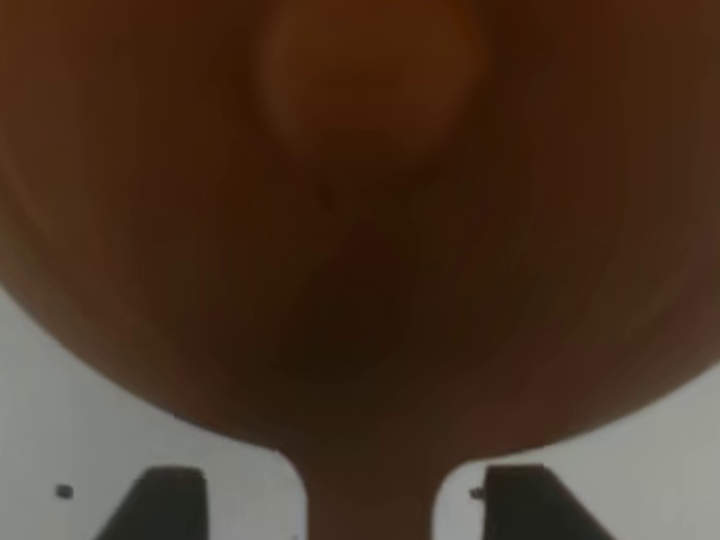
Query: How far off is the spot at pixel (246, 459) from whoever took this picture?
Result: 20.3 cm
Query: What depth would a depth sensor at the camera report for the spot at pixel (45, 379)?
Result: 19.9 cm
Query: What distance is there between the spot at pixel (284, 538) and the spot at pixel (716, 482)?
Result: 6.7 cm
Query: In this picture, how far from the camera is the spot at pixel (676, 501)?
Result: 20.2 cm
